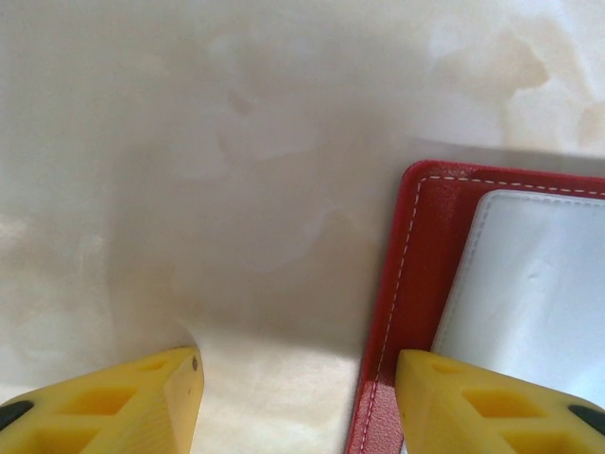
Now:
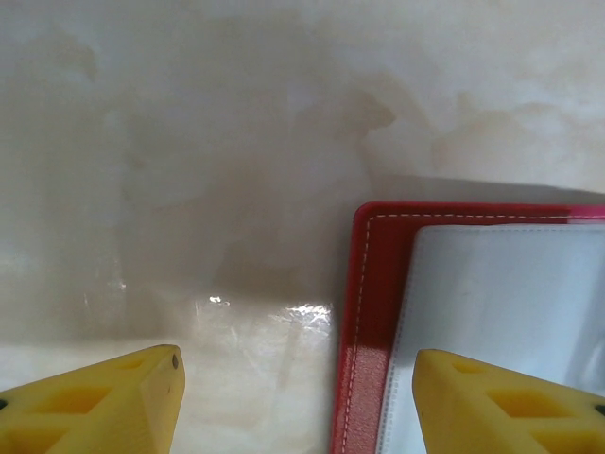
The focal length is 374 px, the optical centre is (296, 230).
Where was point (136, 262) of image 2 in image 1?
[219, 227]
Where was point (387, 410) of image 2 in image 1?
hidden
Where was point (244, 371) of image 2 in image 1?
[323, 364]
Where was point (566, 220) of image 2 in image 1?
out of view
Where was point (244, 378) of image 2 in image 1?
[321, 373]
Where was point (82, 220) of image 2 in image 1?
[162, 171]
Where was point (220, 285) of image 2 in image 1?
[313, 262]
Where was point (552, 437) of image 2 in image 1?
on the gripper
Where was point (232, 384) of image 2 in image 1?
[306, 378]
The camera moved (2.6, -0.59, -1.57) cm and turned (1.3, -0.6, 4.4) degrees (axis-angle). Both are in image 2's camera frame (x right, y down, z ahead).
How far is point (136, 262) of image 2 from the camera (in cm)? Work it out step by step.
Same point in image 1: (219, 227)
Lens distortion: small
Without the rotation = (219, 227) rotated by (-1.3, 0.6, -4.4) degrees = (223, 241)
Parallax in x = 223 - 136 = 87 px
Pixels from centre = 223 - 296 = -73 px
Depth = (focal length · move right - pixels from centre · move ahead) / parallax = (374 · 2.6 - (-73) · (-1.57)) / 87 = (972.4 - 114.61) / 87 = 857.79 / 87 = 9.9 cm
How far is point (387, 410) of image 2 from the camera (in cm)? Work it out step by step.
Same point in image 1: hidden, so can't triangulate
Depth ≈ 11.5 cm
